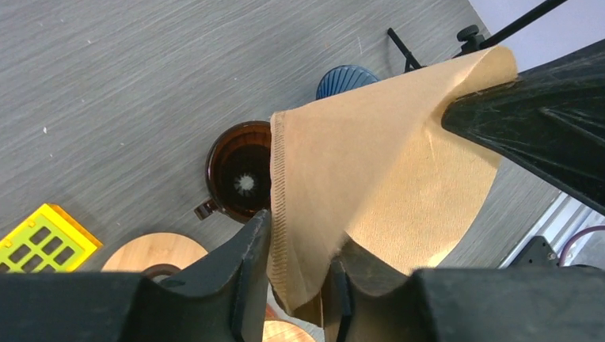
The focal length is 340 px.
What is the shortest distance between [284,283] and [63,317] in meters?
0.102

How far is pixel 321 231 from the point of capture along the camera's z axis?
121mm

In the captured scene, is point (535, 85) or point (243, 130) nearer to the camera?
point (535, 85)

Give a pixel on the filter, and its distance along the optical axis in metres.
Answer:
(376, 169), 0.121 metres

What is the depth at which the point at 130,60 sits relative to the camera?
39.8 centimetres

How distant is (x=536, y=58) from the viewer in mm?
580

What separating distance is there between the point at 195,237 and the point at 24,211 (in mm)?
171

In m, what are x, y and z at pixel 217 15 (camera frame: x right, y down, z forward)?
(-0.109, -0.200, 0.441)

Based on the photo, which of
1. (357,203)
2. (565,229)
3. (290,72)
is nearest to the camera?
(357,203)

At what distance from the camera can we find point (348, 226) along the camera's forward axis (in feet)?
0.378

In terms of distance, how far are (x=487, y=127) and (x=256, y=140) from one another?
0.857 ft

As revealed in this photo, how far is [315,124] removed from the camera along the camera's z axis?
5.81 inches

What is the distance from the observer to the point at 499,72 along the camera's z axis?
0.135 m

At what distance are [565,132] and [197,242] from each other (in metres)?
0.354

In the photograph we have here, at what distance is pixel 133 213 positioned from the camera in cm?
37.3

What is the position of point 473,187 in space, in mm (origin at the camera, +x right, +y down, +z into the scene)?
(84, 8, 168)

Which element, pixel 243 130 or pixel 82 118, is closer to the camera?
pixel 243 130

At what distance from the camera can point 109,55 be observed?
15.43 inches
